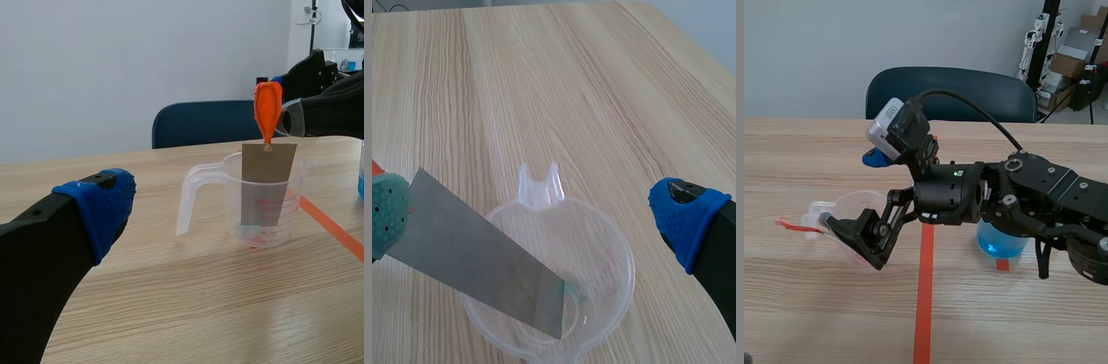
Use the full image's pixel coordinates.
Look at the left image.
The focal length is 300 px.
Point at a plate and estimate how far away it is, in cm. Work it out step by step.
Location: (268, 178)
Endpoints: (242, 183), (287, 184)
Size in pixels = sqrt((287 - 242)**2 + (184 - 183)**2) = 45 px
Actual size ~ 4.3 cm
Distance from the camera = focal length * actual size / size in pixels = 300 * 4.3 / 45 = 28.7 cm
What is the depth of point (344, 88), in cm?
23.5
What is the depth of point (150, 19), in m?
1.223
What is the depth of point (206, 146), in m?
0.707
